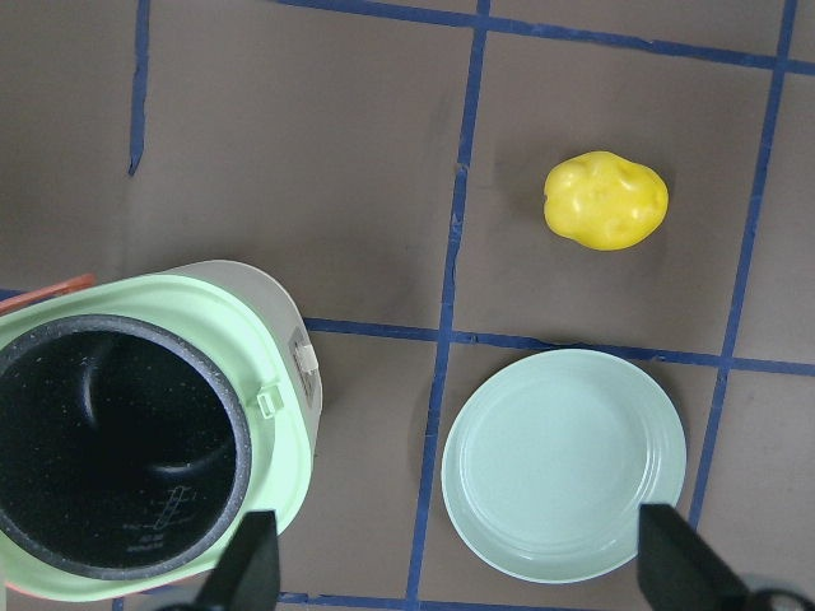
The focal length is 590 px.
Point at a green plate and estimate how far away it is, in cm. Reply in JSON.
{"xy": [567, 439], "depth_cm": 48.8}
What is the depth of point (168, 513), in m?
0.328
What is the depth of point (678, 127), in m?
0.459
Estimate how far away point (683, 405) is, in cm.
49.7
